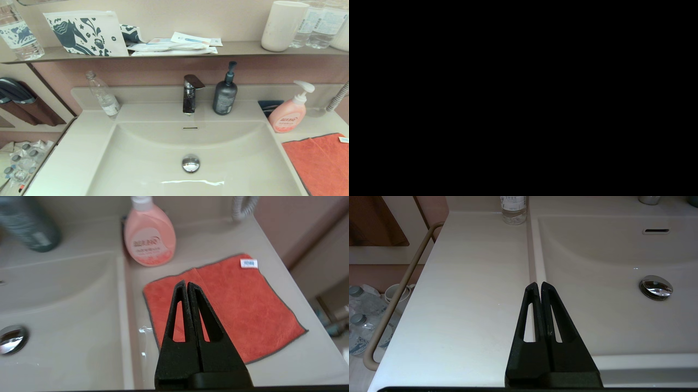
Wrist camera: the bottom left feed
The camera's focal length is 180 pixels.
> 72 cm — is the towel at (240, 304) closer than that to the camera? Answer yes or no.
Yes.
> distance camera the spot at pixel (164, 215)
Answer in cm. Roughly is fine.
32 cm.
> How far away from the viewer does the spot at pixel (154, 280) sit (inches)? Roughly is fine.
16 in.
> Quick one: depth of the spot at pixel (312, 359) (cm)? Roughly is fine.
32 cm.
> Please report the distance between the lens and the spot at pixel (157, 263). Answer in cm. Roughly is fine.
39 cm.
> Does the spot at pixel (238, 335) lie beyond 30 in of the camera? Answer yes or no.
No.
